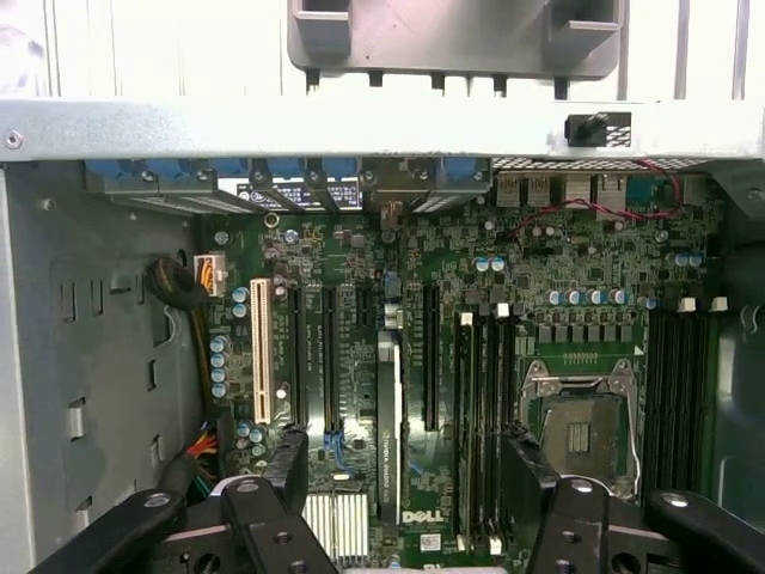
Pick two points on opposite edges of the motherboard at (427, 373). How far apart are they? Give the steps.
Physical size: about 31.0 cm
Edges: (211, 376), (708, 370)
Size in pixels = sqrt((708 - 211)^2 + (376 - 370)^2) = 497 px
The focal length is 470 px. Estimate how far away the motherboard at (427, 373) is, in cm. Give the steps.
Distance = focal length * physical size / size in pixels = 470 * 31.0 / 497 = 29.3 cm
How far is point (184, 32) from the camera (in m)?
0.289
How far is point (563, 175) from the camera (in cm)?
25.7
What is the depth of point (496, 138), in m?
0.135
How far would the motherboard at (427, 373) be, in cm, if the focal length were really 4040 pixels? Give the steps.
Distance = focal length * physical size / size in pixels = 4040 * 31.0 / 497 = 252.0 cm
